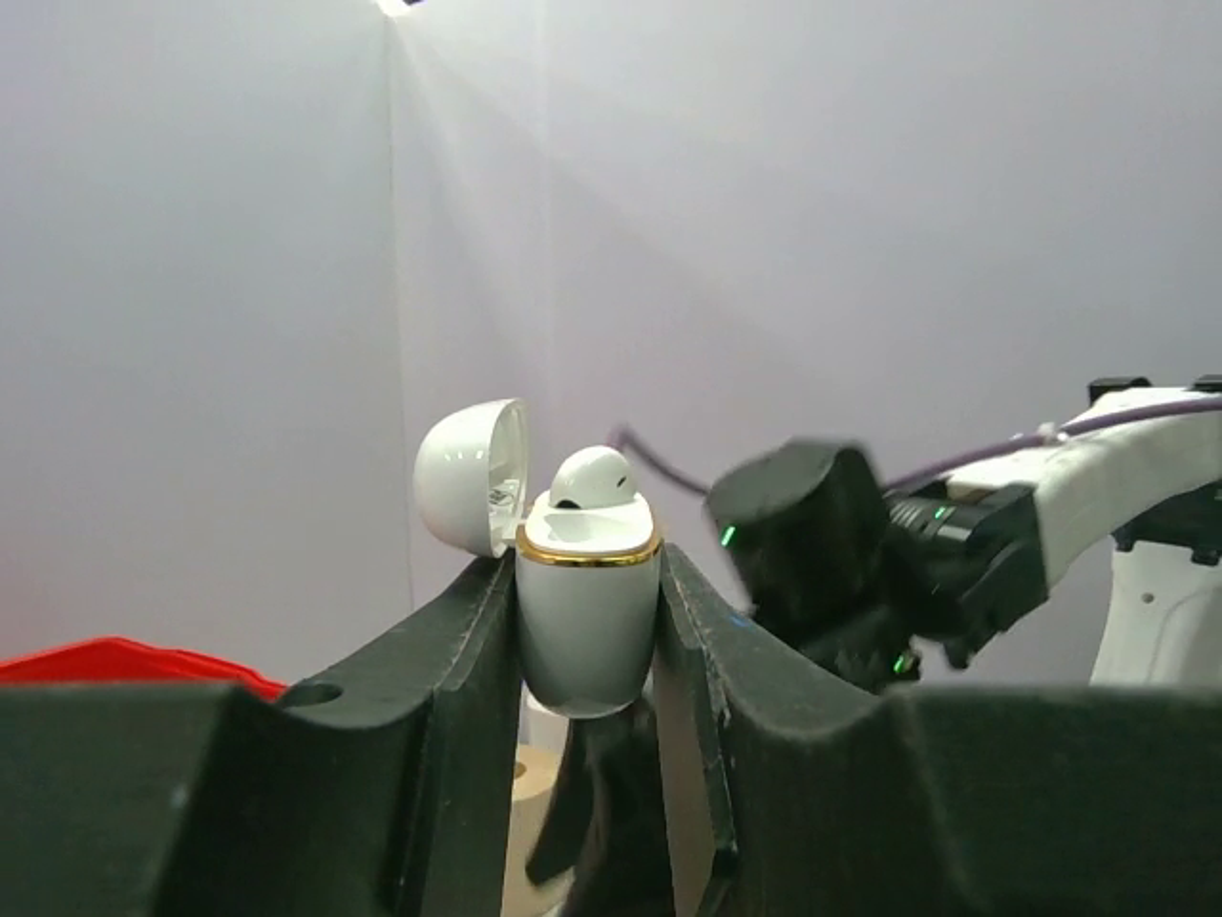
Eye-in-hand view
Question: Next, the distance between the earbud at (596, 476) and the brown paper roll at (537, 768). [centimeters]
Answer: 59.6

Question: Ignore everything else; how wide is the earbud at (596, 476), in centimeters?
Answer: 1.4

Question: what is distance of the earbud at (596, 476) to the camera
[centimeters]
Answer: 13.3

